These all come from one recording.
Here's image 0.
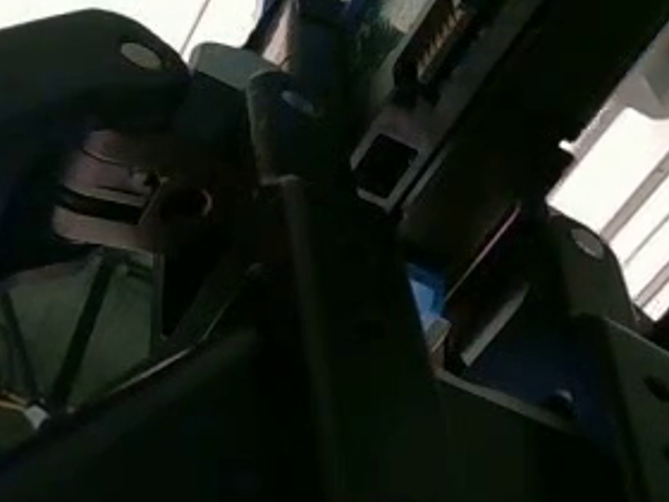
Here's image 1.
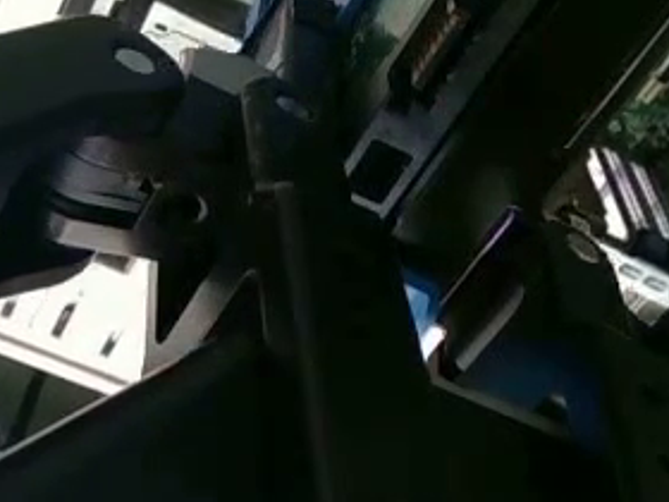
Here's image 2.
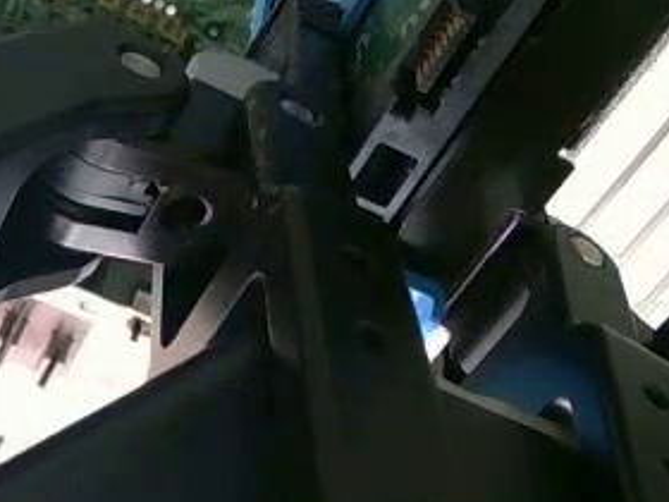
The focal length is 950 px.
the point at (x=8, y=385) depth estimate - 75 cm
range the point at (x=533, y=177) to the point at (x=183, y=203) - 5 cm
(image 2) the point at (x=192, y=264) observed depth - 11 cm
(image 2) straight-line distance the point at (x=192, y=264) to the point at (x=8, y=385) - 69 cm
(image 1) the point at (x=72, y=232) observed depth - 11 cm
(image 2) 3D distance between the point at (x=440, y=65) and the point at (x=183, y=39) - 44 cm
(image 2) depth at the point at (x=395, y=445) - 7 cm
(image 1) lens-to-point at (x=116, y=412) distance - 7 cm
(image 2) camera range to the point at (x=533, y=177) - 13 cm
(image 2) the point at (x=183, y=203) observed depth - 11 cm
